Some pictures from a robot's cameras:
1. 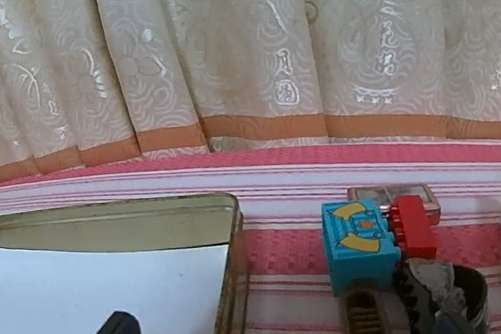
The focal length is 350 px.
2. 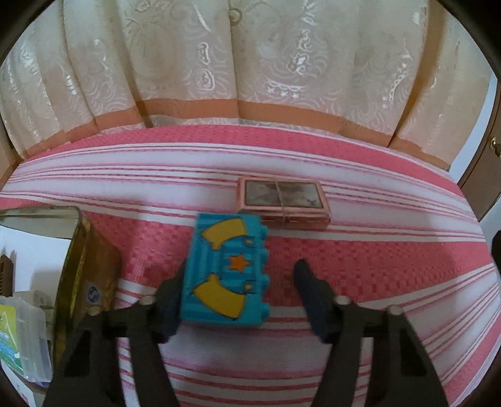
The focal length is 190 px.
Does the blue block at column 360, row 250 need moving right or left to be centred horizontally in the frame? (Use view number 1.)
left

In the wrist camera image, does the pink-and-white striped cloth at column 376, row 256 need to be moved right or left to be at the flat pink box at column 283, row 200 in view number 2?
left

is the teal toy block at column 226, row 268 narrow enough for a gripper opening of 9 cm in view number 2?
yes

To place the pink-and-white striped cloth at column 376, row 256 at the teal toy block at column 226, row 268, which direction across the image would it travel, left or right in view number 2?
left

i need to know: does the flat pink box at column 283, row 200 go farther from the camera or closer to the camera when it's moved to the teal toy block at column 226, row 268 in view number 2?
closer

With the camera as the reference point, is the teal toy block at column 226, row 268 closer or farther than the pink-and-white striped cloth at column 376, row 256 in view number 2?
closer

